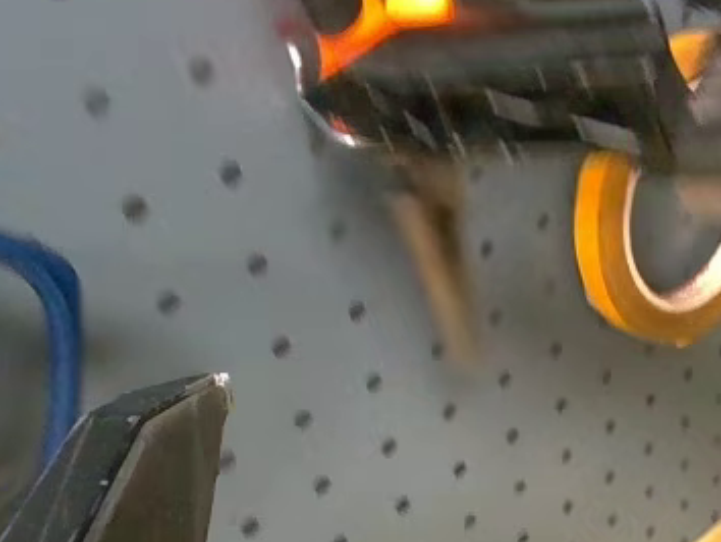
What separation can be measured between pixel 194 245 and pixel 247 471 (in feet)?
0.215

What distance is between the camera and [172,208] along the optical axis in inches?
7.60

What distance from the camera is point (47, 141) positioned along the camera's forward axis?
176 mm

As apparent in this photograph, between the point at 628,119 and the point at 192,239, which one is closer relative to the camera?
the point at 628,119

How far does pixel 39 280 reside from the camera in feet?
0.473

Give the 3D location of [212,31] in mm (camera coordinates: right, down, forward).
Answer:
(-33, -54, 189)

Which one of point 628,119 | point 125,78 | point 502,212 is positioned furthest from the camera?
point 502,212

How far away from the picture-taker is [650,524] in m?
0.341

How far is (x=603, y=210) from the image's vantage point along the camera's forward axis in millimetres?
255

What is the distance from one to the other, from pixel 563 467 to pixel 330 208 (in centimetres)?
14.7

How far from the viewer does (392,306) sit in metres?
0.231

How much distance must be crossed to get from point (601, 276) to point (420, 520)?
10.1cm

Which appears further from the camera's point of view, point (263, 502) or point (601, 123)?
point (263, 502)

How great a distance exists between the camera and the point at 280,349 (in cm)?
21.9

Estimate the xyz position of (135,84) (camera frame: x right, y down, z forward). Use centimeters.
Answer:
(-4.9, -4.0, 18.3)

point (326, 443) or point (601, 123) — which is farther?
point (326, 443)

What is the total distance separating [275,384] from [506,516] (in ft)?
0.382

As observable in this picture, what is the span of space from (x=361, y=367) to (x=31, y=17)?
11.9 centimetres

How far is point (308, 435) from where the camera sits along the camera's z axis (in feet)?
0.747

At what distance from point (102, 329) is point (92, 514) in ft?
0.413

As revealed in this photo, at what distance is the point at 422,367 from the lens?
0.243 meters

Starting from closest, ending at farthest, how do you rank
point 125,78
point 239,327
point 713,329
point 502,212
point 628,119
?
point 628,119, point 125,78, point 239,327, point 502,212, point 713,329

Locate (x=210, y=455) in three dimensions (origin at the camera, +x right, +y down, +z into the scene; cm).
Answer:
(-1.9, 2.3, 10.2)
